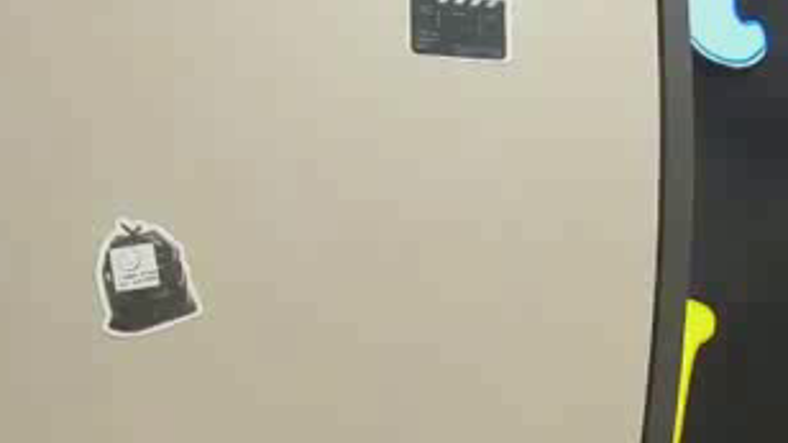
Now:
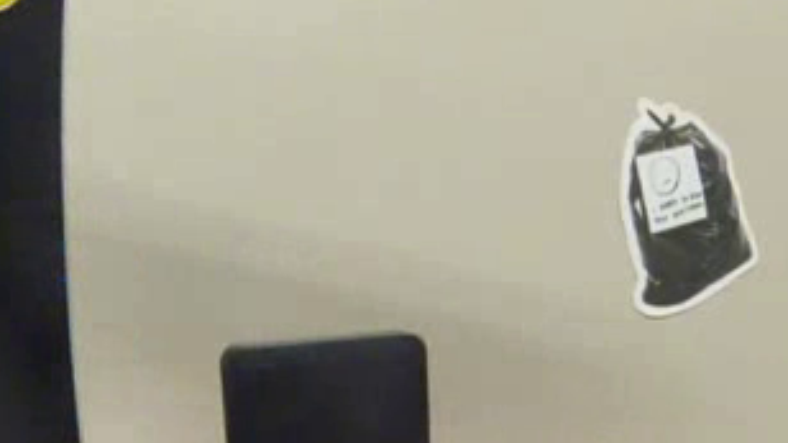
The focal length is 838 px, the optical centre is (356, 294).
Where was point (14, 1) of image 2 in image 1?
out of view
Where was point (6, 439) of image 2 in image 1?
out of view
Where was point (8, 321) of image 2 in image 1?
out of view
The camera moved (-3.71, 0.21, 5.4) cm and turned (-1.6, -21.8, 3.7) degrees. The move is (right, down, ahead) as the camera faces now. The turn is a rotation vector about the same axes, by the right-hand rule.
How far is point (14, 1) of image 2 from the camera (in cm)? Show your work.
Same point in image 1: out of view, so can't triangulate
Depth ~ 85.7 cm
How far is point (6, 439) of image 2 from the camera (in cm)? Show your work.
Same point in image 1: out of view, so can't triangulate
Depth ~ 84.7 cm
